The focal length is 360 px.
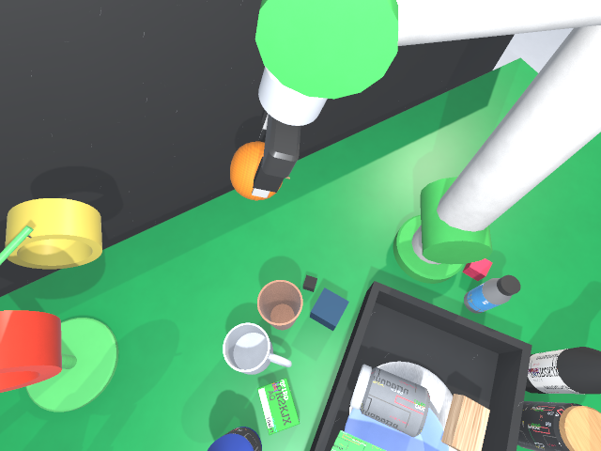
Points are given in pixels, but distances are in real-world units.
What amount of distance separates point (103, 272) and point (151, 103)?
1.105 feet

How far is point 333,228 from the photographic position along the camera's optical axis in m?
0.72

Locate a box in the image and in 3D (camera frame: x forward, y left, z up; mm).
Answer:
(278, 406), at (551, 34, -278)

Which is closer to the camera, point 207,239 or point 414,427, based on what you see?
point 414,427

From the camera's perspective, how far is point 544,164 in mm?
368

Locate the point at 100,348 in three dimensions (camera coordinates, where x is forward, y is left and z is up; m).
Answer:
(0.608, 0.341, -0.208)

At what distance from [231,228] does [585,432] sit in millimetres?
618

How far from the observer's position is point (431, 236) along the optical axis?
54.7 centimetres

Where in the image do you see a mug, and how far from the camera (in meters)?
(250, 349), 0.619 meters

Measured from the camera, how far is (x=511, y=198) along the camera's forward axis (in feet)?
1.42

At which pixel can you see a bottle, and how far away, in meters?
(491, 293), 0.577 meters

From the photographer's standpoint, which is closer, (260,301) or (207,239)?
(260,301)

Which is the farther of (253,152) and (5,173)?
(5,173)

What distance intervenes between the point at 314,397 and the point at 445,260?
0.32 meters

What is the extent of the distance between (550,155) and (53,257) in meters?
0.59

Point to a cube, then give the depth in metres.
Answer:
(329, 309), 0.606 metres

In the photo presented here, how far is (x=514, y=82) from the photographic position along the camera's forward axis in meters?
0.90

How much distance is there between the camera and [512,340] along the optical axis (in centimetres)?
56.3

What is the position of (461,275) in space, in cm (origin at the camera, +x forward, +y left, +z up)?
(68.4, -30.8, -9.6)

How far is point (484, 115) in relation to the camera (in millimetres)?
852

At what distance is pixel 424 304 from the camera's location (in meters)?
0.58
